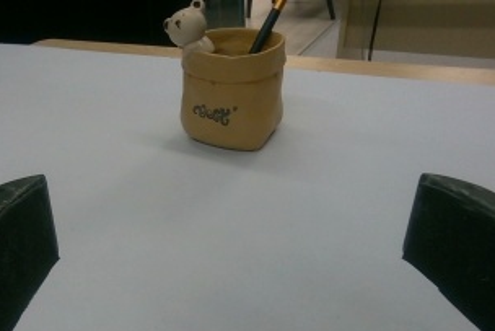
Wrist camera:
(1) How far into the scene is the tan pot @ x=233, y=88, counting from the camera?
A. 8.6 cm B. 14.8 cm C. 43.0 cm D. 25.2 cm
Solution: D
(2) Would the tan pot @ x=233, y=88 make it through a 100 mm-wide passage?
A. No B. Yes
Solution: B
